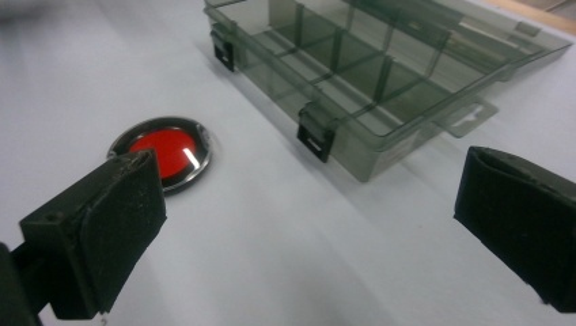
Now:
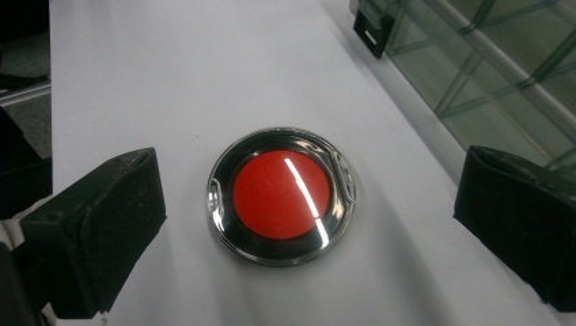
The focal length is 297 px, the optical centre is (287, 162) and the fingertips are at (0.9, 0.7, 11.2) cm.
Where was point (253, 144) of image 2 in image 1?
[141, 129]
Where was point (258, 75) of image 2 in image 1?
[148, 92]
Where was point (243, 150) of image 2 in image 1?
[134, 133]
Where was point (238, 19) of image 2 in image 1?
[132, 60]
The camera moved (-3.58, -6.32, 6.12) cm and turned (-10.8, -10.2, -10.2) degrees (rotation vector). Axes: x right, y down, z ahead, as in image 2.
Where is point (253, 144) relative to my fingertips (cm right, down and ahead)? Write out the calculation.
In image 1: (141, 129)
Lens distortion: small
Corrected for the turn = (141, 129) rotated by (10.8, 10.2, 10.2) degrees = (209, 54)
Parallax in y = 54 - 144 = -90 px
Pixels from centre = 54 - 162 = -108 px
Depth = (focal length × move down - pixels from centre × move ahead) / parallax = (297 × (-6.32) - (-108) × 6.12) / (-90) = (-1877.04 - (-660.96)) / (-90) = -1216.08 / (-90) = 13.5 cm
Right of the camera = (x - centre x) × depth / focal length = (253 - 287) × 13.5 / 297 = -1.5 cm
Down from the camera = (y - centre y) × depth / focal length = (144 - 162) × 13.5 / 297 = -0.8 cm
Offset = (right, down, depth) - fingertips = (-1.5, -0.8, 13.5) - (0.9, 0.7, 11.2) = (-2.4, -1.5, 2.3) cm
Between the fingers? no
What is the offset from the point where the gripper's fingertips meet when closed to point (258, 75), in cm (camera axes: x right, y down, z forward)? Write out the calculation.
In image 1: (148, 92)
Lens distortion: small
Corrected for the turn = (148, 92) rotated by (10.8, 10.2, 10.2) degrees = (220, 16)
Parallax in y = 16 - 75 = -59 px
Pixels from centre = 16 - 162 = -146 px
Depth = (focal length × move down - pixels from centre × move ahead) / parallax = (297 × (-6.32) - (-146) × 6.12) / (-59) = (-1877.04 - (-893.52)) / (-59) = -983.52 / (-59) = 16.7 cm
Right of the camera = (x - centre x) × depth / focal length = (258 - 287) × 16.7 / 297 = -1.6 cm
Down from the camera = (y - centre y) × depth / focal length = (75 - 162) × 16.7 / 297 = -4.9 cm
Offset = (right, down, depth) - fingertips = (-1.6, -4.9, 16.7) - (0.9, 0.7, 11.2) = (-2.5, -5.6, 5.5) cm
Between the fingers? no
